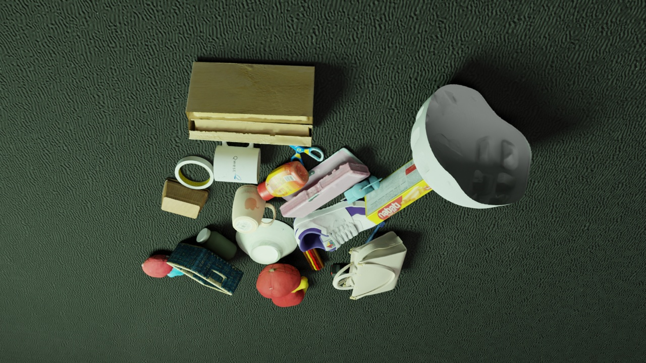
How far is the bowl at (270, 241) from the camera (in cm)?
129.5
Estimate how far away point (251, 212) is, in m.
1.12
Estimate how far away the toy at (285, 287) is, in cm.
135.6
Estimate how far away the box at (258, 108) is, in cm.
95.2
